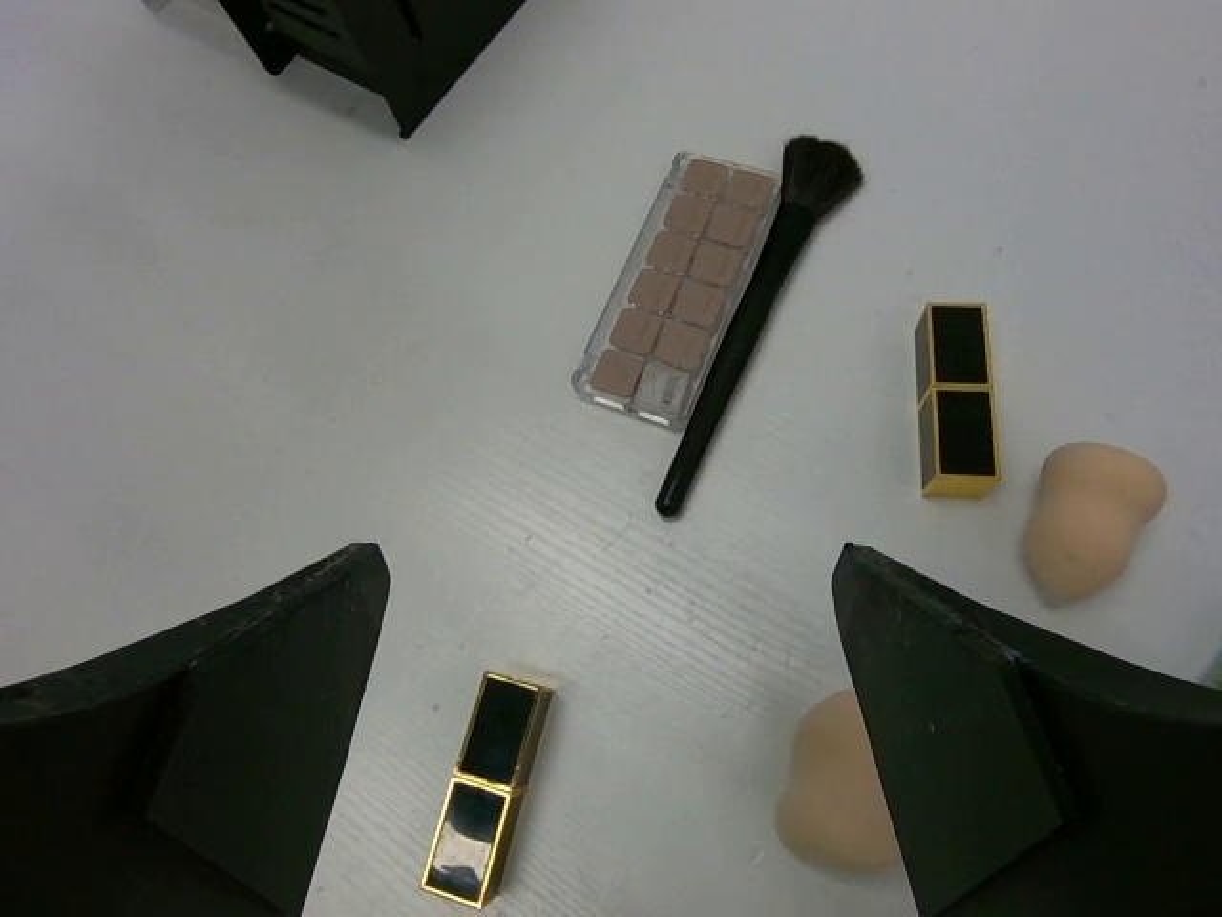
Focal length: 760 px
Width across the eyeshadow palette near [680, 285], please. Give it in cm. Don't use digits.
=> Five centimetres.
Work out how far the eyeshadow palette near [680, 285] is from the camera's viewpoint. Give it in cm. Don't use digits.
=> Thirty-three centimetres.
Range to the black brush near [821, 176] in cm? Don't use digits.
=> Thirty-three centimetres.
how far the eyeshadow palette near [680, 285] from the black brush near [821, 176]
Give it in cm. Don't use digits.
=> Eight centimetres.
